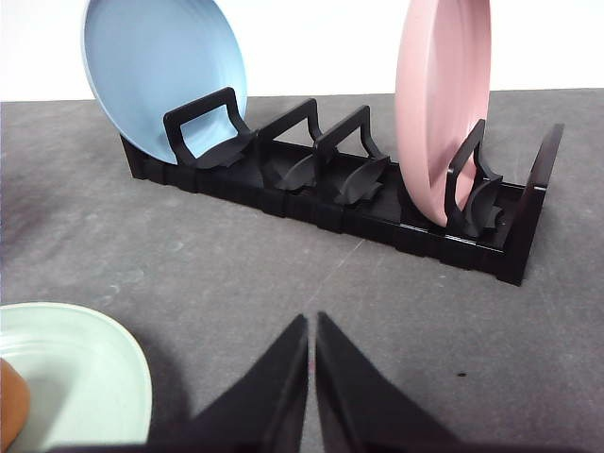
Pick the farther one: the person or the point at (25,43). Can't see any person
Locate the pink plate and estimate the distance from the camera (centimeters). (444,103), 36.2 centimeters
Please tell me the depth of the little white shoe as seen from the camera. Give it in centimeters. Not in frame
